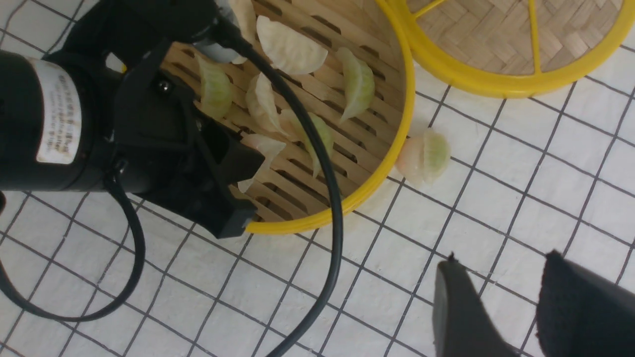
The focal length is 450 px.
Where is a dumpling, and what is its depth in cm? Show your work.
Location: (424, 156)
Edges: (406, 178), (441, 134)
Size in the image = √((441 - 406)² + (178 - 134)²) = 56 px
True size ≈ 4.7 cm
Depth = focal length · true size / size in the image = 450 · 4.7 / 56 = 37.8 cm
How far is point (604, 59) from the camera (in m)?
0.369
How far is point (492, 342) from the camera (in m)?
0.076
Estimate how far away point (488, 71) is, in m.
0.377
